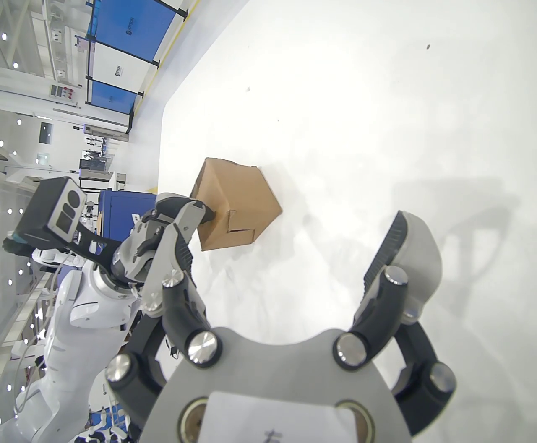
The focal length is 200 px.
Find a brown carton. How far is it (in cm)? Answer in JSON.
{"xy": [238, 201], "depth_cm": 22.4}
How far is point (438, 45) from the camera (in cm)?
15.1
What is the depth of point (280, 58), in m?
0.28
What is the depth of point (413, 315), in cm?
7.5
